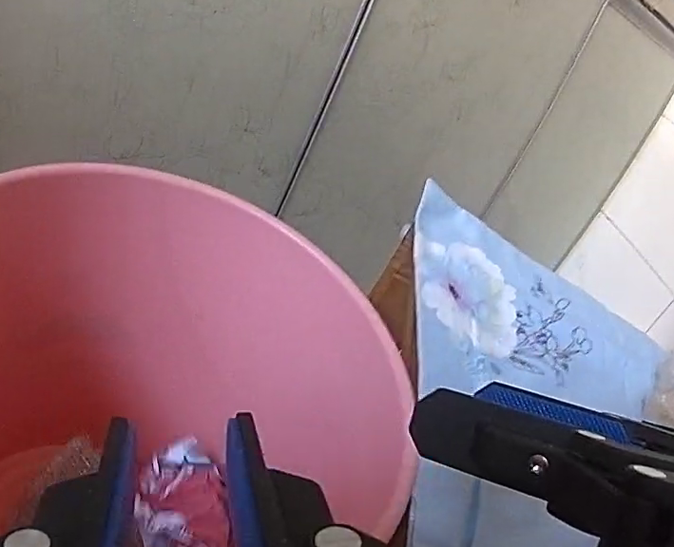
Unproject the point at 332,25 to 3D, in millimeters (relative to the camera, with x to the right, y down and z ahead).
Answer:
(6, -261, 585)

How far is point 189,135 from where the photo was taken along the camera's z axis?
1.974ft

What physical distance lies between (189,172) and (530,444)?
0.568 metres

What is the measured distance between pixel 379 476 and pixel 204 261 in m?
0.146

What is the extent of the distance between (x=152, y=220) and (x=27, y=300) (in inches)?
3.09

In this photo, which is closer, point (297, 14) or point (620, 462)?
point (620, 462)

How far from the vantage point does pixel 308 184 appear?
73.6cm

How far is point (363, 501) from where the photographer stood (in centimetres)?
22.2

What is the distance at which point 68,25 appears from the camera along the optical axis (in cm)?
45.0

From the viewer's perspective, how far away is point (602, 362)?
36.1cm

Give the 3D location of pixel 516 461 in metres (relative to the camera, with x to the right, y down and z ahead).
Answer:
(0.045, 0.043, 0.131)

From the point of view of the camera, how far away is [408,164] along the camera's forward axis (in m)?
0.797

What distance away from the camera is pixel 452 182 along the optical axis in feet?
2.843

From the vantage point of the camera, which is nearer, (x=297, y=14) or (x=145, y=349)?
(x=145, y=349)

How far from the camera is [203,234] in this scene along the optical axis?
29.5 centimetres

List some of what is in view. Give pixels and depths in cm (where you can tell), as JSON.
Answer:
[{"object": "crumpled wrapper", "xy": [181, 503]}, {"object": "pink bin", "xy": [19, 309], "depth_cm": 27.0}]

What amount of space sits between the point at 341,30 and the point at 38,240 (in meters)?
0.444

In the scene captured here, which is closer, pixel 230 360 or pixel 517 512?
pixel 517 512
